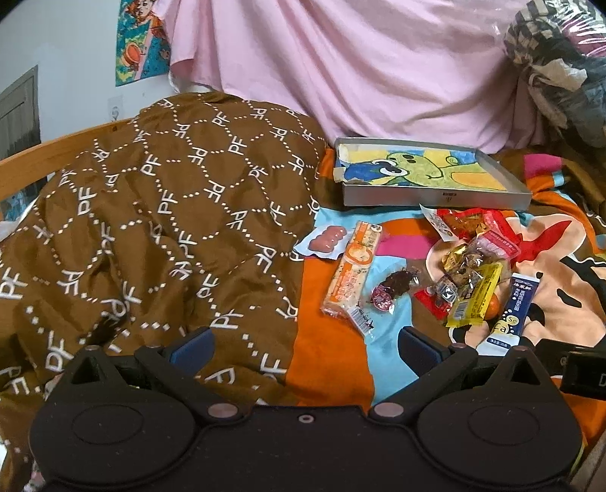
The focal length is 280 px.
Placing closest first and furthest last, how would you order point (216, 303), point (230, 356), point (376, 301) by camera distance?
1. point (230, 356)
2. point (216, 303)
3. point (376, 301)

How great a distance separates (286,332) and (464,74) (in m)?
0.697

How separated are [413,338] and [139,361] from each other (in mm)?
111

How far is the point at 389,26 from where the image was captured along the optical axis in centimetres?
46.4

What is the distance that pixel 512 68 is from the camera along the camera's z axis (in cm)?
46.4

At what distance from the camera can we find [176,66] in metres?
0.504

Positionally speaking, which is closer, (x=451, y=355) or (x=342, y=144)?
(x=451, y=355)

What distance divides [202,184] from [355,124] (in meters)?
0.377

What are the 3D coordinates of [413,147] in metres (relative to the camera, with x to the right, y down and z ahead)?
(0.242, -0.261, 0.581)

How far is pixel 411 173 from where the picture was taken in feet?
1.667

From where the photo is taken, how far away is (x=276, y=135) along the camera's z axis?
1.444 ft

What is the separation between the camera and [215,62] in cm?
53.2

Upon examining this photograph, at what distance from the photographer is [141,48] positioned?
527 millimetres

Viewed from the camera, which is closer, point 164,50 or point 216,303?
point 216,303

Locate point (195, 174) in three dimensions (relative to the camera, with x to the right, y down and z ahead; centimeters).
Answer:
(-16.0, -12.5, 37.5)

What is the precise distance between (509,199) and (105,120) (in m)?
1.056

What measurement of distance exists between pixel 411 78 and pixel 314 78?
222 mm

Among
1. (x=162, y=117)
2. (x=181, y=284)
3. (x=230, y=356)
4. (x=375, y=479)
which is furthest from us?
(x=162, y=117)

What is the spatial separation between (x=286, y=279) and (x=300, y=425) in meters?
0.274

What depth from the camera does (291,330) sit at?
270 mm

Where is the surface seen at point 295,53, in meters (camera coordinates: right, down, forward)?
(-0.025, -0.440, 0.482)

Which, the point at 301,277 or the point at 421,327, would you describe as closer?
the point at 421,327

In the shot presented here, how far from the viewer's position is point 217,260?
1.052 feet
